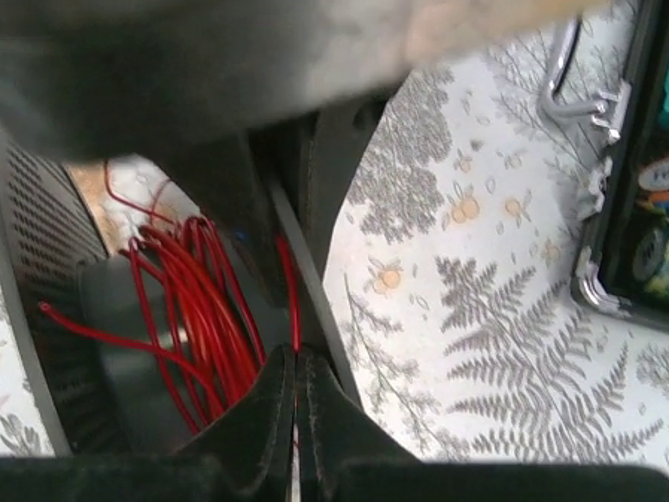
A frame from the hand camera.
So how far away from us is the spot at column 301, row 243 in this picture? 13.8 centimeters
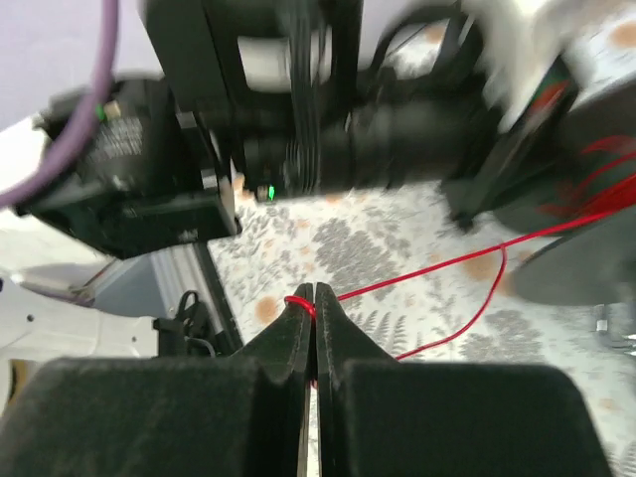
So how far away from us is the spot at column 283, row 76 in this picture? 13.3 centimeters
